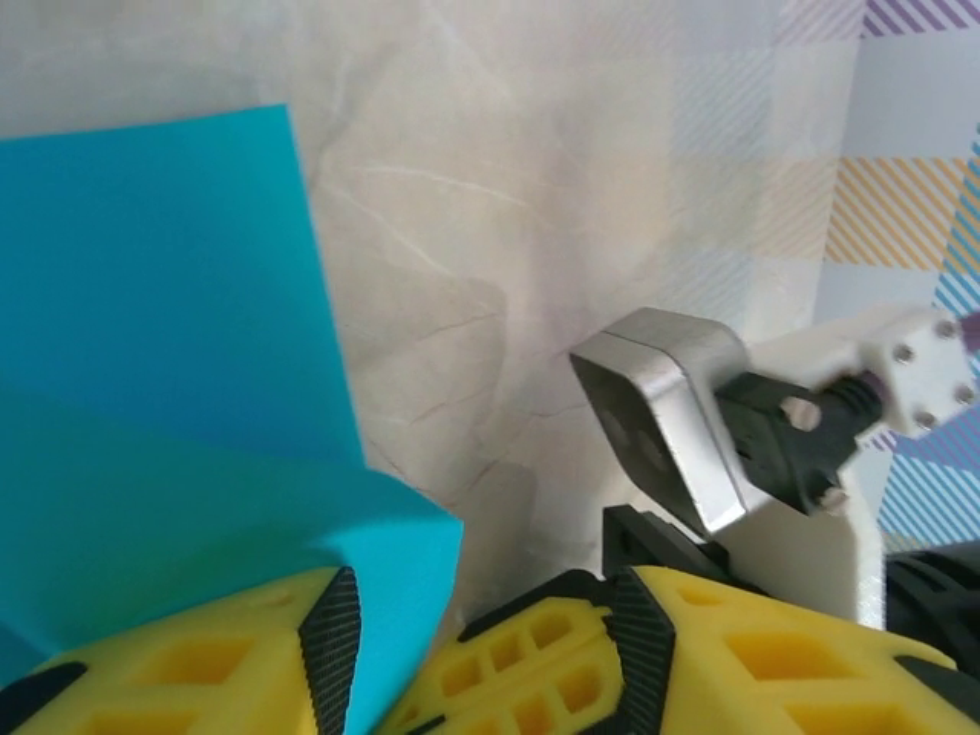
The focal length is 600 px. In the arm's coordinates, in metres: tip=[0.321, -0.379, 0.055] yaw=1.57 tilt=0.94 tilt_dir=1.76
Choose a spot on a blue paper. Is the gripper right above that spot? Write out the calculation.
Blue paper: at (181, 470)
Going straight down, the gripper lands at: (368, 540)
Error right in the picture ≈ -0.027 m
Error up in the picture ≈ 0.024 m
Picture right, in the arm's axes = (cos(yaw), sin(yaw)) = (cos(1.57), sin(1.57)) = (0.001, 1.000)
Picture up, in the arm's axes = (-sin(yaw), cos(yaw)) = (-1.000, 0.001)
Move = error right × picture right + error up × picture up = -0.027 × (0.001, 1.000) + 0.024 × (-1.000, 0.001) = (-0.024, -0.027) m
Goal = tip + move = (0.321, -0.379) + (-0.024, -0.027) = (0.297, -0.406) m
Length of the move = √((-0.024)² + (-0.027)²) = 0.036 m
Lined up (within 0.02 m)? 0.036 ≥ 0.02, so no
